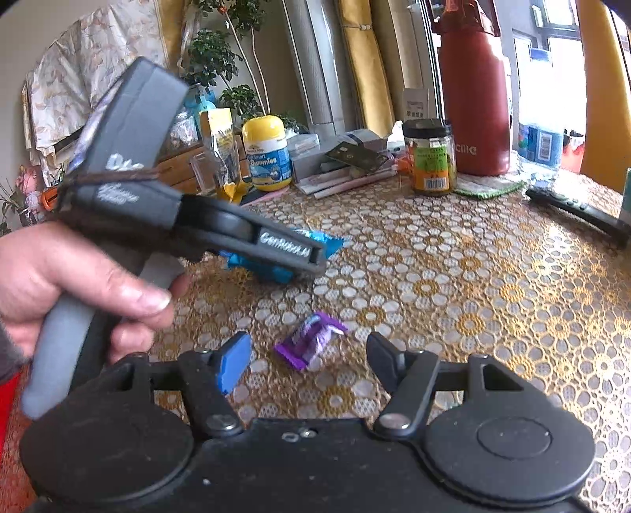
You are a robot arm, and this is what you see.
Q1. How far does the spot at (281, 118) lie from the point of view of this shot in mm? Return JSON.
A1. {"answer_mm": 1413}

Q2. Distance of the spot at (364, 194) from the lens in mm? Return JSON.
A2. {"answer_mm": 356}

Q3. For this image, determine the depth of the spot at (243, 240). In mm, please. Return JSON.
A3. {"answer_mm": 131}

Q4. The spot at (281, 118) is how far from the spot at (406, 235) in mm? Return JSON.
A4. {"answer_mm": 1402}

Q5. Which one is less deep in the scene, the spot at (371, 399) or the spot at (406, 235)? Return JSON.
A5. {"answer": "spot at (371, 399)"}

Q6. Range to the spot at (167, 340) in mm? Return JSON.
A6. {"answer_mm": 209}

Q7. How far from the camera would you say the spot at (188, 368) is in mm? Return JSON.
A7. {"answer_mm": 81}

